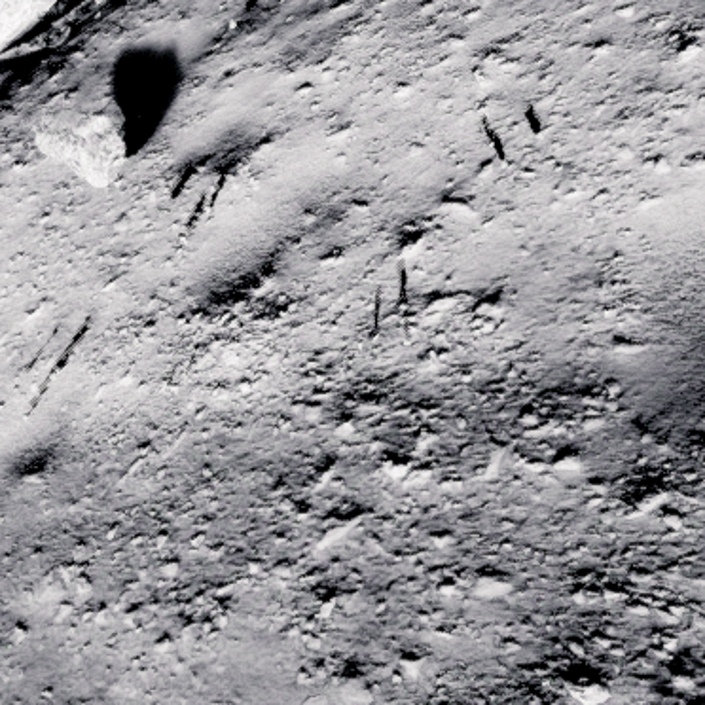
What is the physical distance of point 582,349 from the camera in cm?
225

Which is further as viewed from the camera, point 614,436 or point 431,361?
point 431,361

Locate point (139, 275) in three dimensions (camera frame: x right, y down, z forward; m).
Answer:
(-1.21, -0.42, 3.37)

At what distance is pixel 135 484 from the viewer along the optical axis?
8.36ft

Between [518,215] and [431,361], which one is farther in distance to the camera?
[518,215]

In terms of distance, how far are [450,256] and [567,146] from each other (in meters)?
0.66

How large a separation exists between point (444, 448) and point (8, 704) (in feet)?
6.18

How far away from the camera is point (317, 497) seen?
2.19 meters

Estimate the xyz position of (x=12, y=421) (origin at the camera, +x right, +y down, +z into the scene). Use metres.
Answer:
(-1.88, 0.38, 3.12)

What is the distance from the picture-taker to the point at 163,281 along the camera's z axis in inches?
129

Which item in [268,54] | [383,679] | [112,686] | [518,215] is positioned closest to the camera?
[383,679]

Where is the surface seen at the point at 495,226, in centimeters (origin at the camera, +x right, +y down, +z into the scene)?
(57, -50, 268)

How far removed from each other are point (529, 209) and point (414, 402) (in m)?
0.95

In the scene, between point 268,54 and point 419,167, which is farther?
point 268,54

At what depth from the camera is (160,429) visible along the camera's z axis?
2.72m

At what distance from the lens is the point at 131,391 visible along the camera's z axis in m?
2.92

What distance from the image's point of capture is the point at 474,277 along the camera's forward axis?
2576 mm

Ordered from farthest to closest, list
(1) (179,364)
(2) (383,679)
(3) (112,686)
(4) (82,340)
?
(4) (82,340)
(1) (179,364)
(3) (112,686)
(2) (383,679)

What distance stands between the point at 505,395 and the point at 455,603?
781 mm

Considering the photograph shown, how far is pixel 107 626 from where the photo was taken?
6.87 feet

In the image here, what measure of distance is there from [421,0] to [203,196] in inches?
63.6

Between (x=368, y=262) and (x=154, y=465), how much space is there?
1.32 metres

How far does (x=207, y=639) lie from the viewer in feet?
6.35
